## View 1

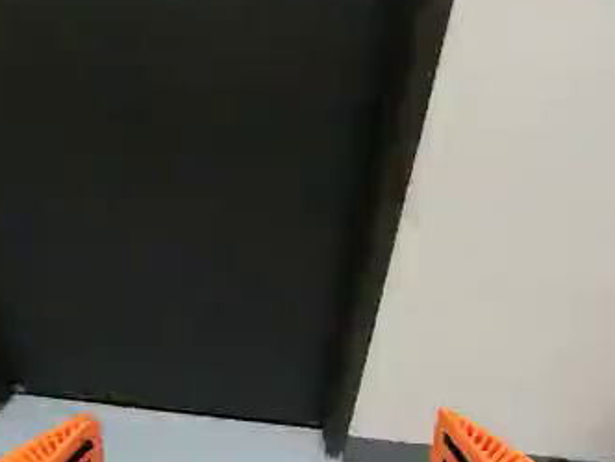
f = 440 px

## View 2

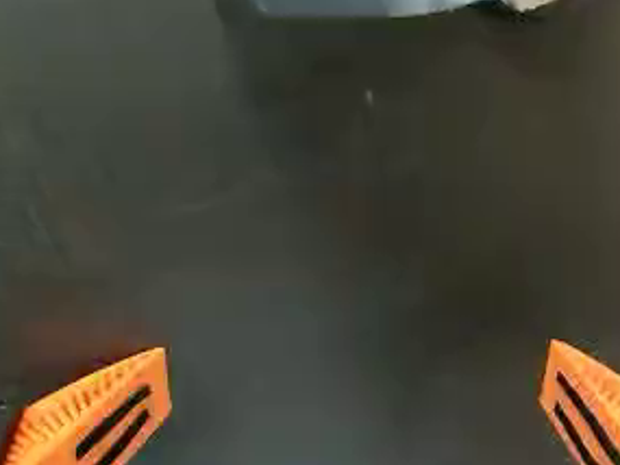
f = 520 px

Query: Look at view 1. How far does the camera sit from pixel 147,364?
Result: 101.9 centimetres or so.
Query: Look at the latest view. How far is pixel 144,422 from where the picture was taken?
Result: I'd estimate 17.4 centimetres.
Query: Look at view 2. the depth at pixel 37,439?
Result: Roughly 13.1 centimetres.
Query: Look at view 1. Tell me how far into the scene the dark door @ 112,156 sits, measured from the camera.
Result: It's about 78.2 centimetres away.
